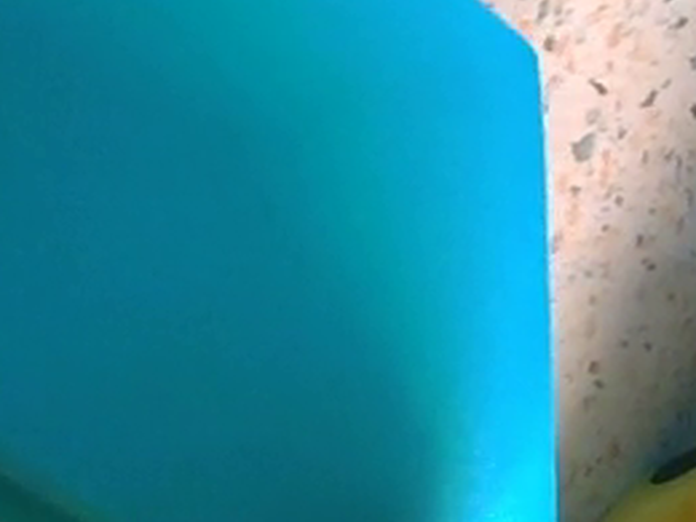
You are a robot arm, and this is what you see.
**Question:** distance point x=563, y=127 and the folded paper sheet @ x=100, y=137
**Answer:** 0.056 metres

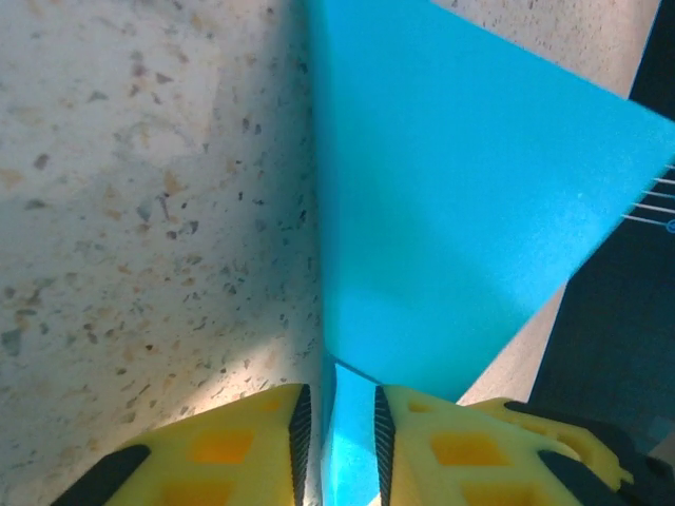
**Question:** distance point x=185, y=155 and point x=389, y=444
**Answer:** 0.063 metres

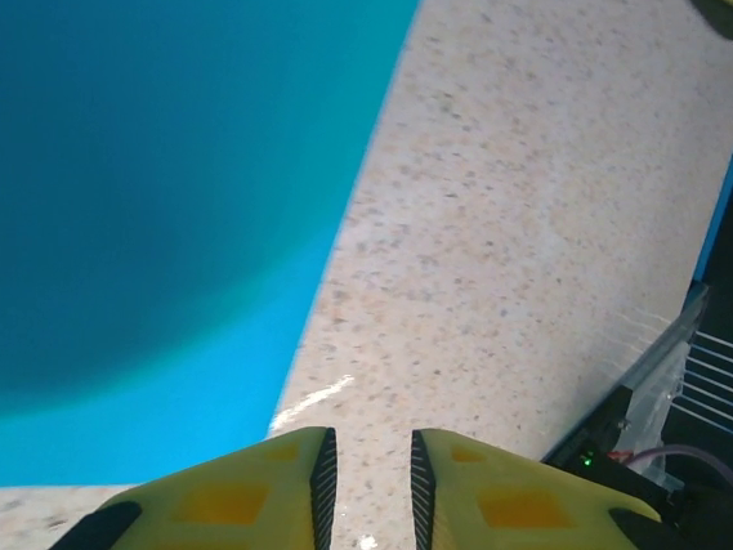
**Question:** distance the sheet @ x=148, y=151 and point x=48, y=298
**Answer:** 0.034 metres

